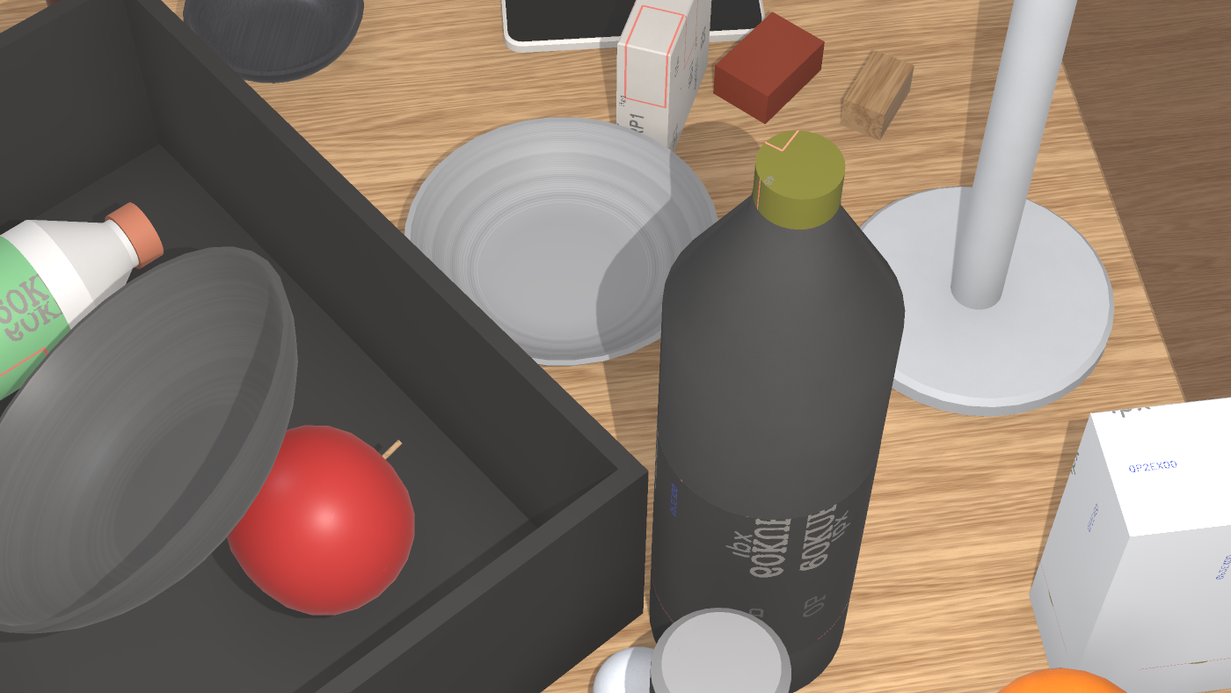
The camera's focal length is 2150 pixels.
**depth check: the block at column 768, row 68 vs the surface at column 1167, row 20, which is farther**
The surface at column 1167, row 20

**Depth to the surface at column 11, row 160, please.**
105.7 centimeters

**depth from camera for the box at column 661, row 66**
105.5 centimeters

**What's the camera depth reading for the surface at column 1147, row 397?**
104.0 centimeters

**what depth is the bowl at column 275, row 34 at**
116.9 centimeters

